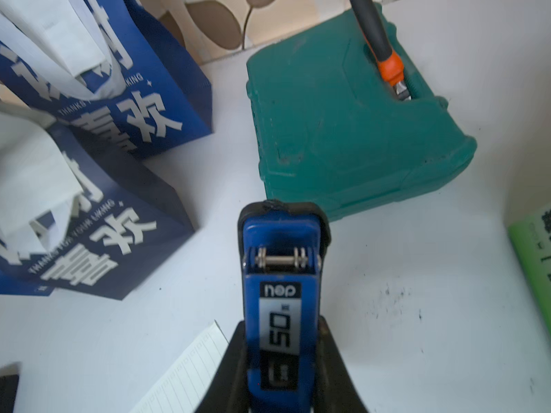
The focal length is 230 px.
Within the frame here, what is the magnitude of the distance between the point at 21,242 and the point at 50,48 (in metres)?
0.21

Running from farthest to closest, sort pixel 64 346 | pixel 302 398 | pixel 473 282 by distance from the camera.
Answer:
pixel 64 346 → pixel 473 282 → pixel 302 398

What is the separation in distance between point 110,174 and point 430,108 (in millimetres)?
299

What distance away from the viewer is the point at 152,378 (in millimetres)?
260

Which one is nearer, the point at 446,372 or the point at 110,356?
the point at 446,372

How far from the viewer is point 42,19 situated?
251 mm

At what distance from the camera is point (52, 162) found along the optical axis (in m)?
0.20

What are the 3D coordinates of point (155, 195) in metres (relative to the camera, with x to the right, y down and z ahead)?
(-0.135, -0.012, 0.261)

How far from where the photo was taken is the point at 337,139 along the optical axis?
0.23m

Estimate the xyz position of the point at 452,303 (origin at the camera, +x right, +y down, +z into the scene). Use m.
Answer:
(0.155, 0.079, 0.203)

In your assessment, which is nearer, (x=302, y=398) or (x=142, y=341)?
(x=302, y=398)

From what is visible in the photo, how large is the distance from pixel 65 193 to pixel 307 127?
0.23 meters

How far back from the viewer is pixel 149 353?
0.890 ft

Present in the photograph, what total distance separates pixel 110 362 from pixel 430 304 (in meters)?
0.36

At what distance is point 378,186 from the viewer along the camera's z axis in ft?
0.71

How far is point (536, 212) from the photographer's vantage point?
0.576ft

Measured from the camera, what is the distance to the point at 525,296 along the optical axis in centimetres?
18.9
